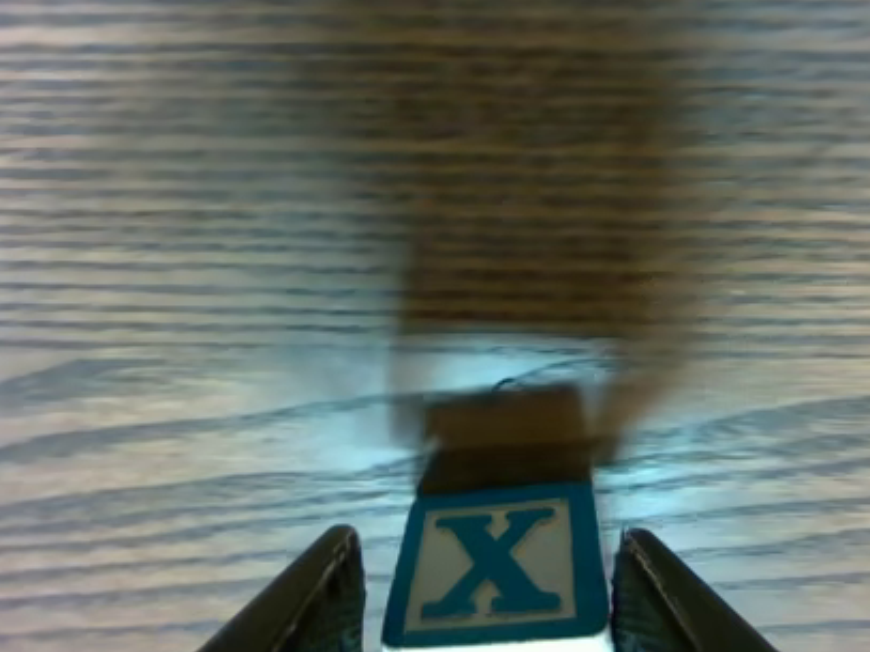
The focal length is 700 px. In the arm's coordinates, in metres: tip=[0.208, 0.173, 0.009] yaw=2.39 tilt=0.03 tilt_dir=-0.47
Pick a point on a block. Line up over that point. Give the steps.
Block: pixel (499, 610)
Where the gripper would land: (483, 566)
Offset right in the picture: about 0.002 m
Offset up in the picture: about -0.002 m
Picture right, in the arm's axes = (cos(yaw), sin(yaw)) = (cos(2.39), sin(2.39)) = (-0.731, 0.683)
Picture up, in the arm's axes = (-sin(yaw), cos(yaw)) = (-0.683, -0.731)
Move = offset right * picture right + offset up * picture up = 0.002 * (-0.731, 0.683) + (-0.002) * (-0.683, -0.731) = (0.000, 0.003) m
Target = tip + move = (0.208, 0.173) + (0.000, 0.003) = (0.208, 0.176) m
Distance to move = sqrt(0.000^2 + 0.003^2) = 0.003 m
Already lined up (within 0.02 m)? 0.003 < 0.02, so yes
